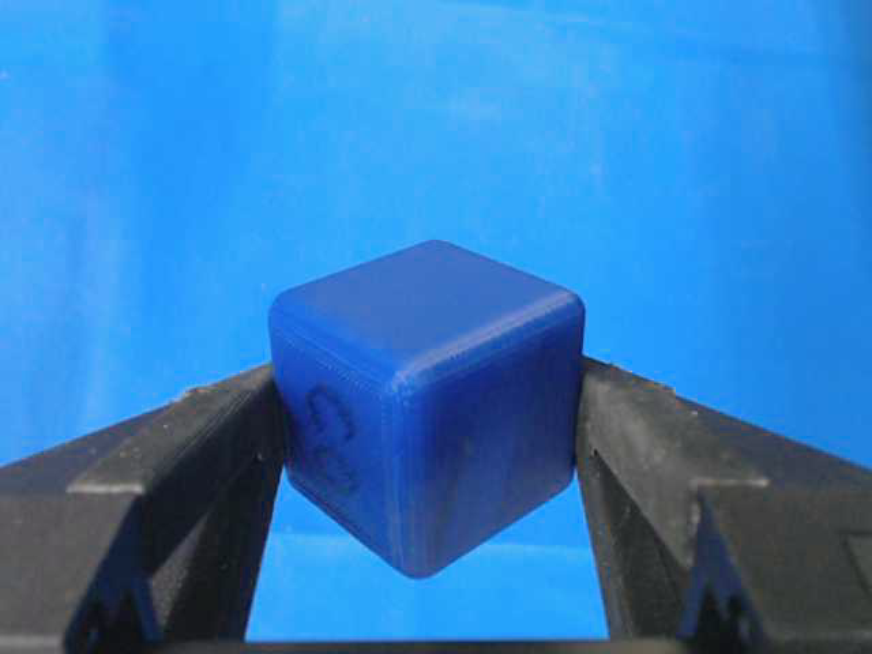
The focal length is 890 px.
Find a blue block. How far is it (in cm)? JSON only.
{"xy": [428, 360], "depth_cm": 12.3}
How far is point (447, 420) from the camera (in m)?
0.126
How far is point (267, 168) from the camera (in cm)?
43.1
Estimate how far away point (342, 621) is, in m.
0.368
